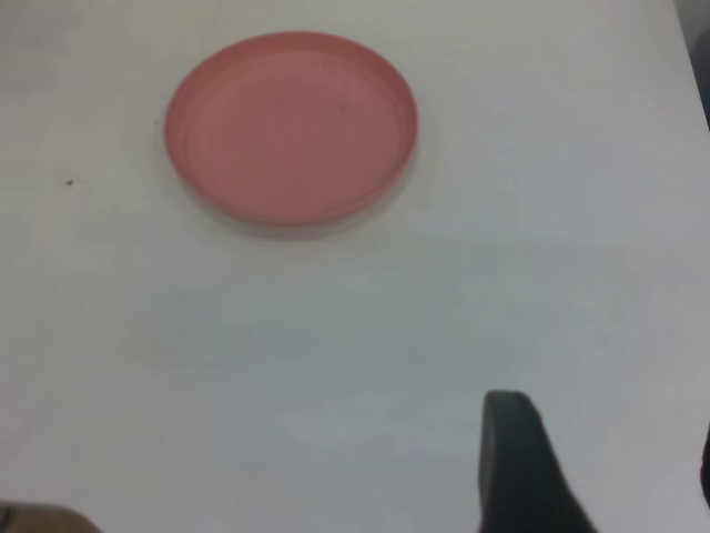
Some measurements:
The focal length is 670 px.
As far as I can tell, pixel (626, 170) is 54cm from the camera.
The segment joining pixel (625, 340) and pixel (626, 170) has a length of 15cm.
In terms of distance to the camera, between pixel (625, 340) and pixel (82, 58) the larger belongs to pixel (82, 58).
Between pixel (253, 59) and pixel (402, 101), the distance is 14cm.
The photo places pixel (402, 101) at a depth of 57cm.
